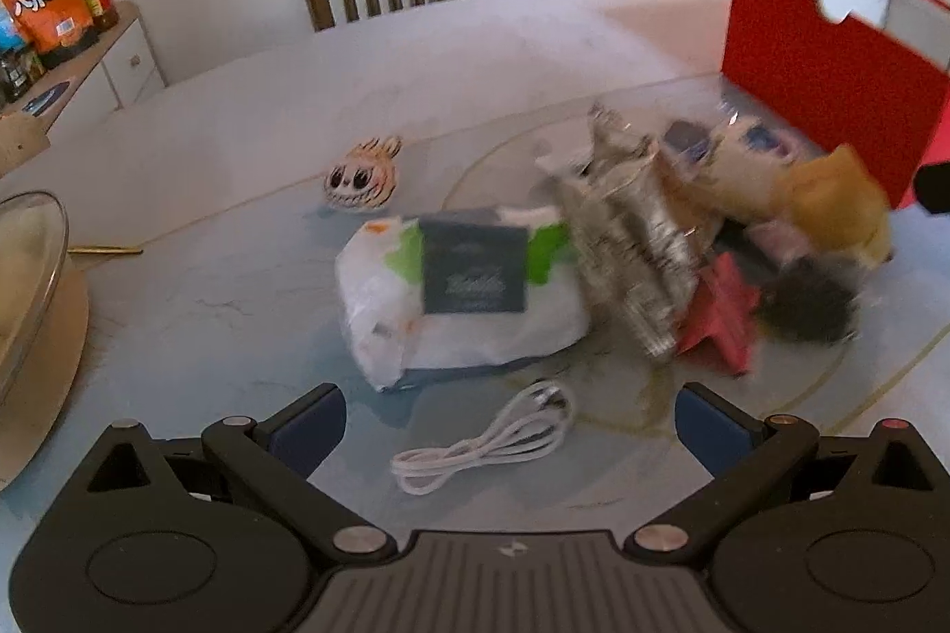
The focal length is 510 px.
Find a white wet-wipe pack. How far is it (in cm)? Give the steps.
Location: (449, 292)
Opposite edges: (343, 312), (576, 264)
Span in pixels = √((576 − 343)² + (312 − 264)²) = 238 px
Actual span ≈ 10.3 cm
Distance = focal length × actual span / span in pixels = 510 × 10.3 / 238 = 22.1 cm
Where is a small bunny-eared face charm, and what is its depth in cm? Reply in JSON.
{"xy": [362, 181], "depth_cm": 28.5}
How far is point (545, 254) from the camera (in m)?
0.21
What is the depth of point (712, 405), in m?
0.12
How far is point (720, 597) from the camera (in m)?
0.05
